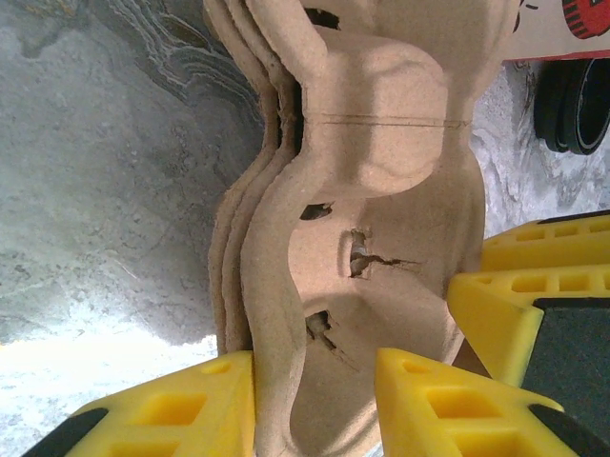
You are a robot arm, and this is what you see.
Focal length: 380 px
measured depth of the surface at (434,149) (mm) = 112
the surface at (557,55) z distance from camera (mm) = 199
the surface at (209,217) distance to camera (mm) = 133
